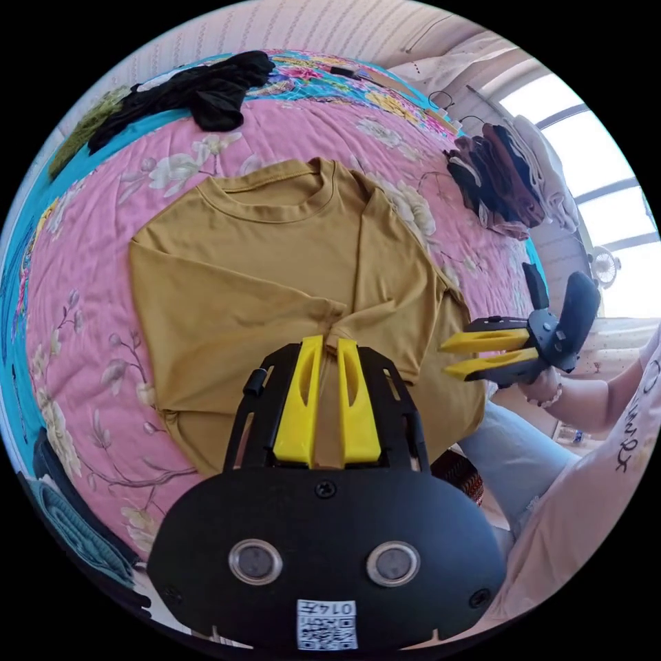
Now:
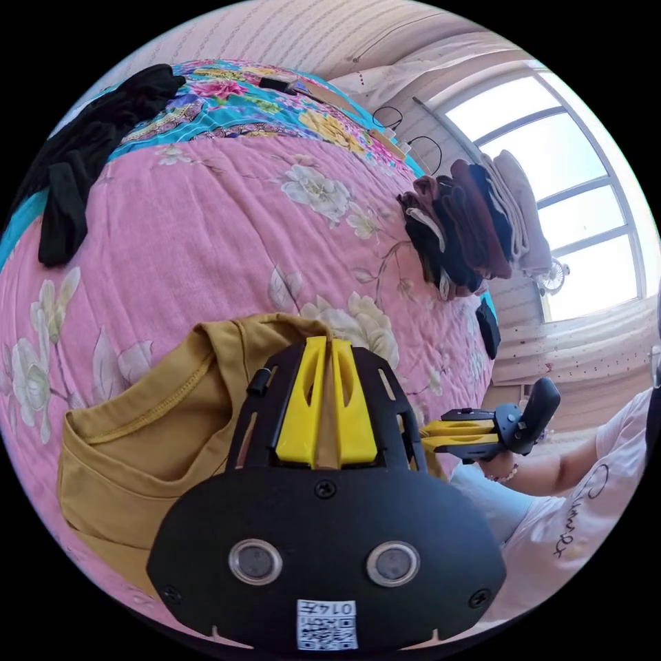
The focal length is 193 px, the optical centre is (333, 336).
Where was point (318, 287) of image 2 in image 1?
[377, 169]
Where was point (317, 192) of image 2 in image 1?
[379, 133]
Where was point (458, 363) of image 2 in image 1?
[497, 277]
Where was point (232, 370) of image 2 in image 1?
[326, 174]
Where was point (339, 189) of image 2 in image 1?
[394, 134]
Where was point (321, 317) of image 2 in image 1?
[378, 181]
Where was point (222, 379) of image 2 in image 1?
[319, 177]
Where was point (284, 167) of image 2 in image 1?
[357, 119]
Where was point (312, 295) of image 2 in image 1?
[374, 170]
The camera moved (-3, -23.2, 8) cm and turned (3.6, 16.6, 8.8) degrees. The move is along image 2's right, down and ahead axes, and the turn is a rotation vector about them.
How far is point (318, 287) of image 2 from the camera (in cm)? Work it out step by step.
Match in image 1: (377, 169)
Lens distortion: too large to triangulate
Depth by eye ~ 20.8 cm
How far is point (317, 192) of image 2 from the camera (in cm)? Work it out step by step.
Match in image 1: (379, 133)
Lens distortion: too large to triangulate
Depth by eye ~ 23.2 cm
